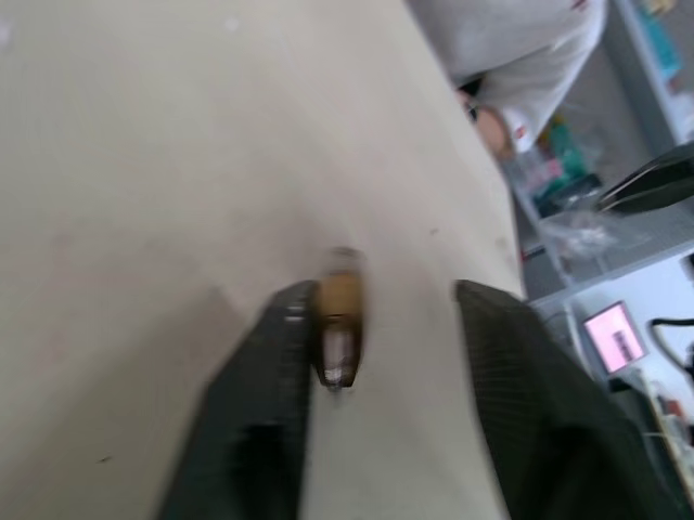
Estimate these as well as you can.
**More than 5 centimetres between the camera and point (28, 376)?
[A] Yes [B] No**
[A]

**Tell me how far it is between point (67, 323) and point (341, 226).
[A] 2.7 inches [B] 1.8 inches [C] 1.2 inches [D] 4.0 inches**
[D]

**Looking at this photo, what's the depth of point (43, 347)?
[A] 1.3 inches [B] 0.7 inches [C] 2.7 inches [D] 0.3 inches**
[C]

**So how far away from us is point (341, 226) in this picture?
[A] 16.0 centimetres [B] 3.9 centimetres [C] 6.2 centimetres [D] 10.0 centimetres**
[A]

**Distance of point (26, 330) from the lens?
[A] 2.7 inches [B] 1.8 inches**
[A]

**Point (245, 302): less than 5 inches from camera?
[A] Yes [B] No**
[A]

